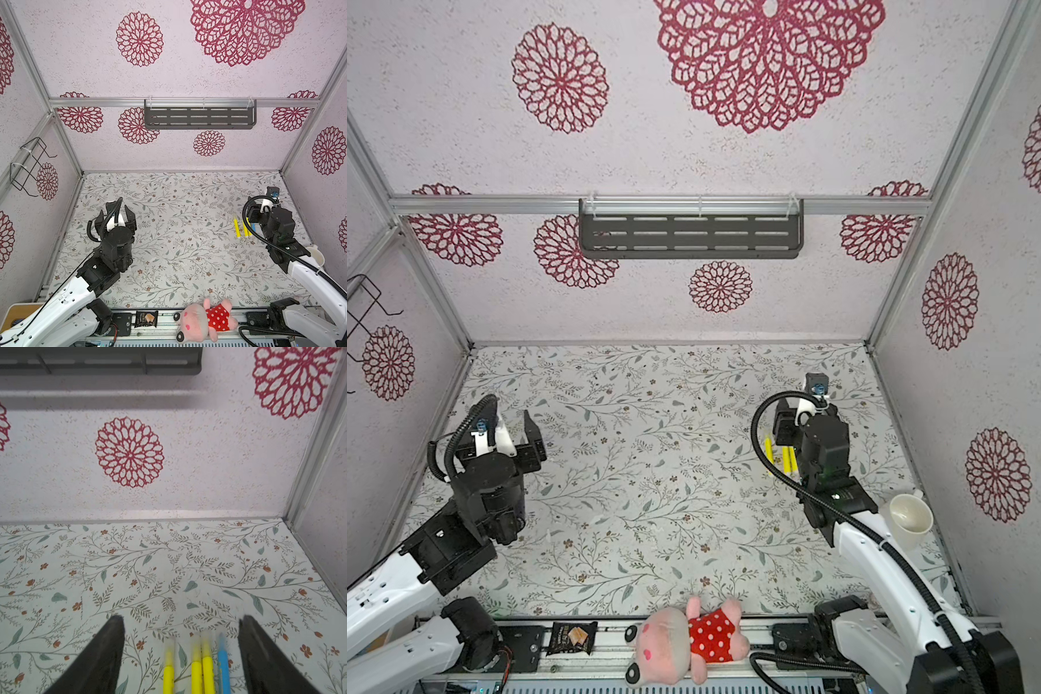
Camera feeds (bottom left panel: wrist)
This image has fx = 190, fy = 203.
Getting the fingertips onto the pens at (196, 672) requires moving 0.019 metres right, 0.222 metres down and 0.093 metres forward.
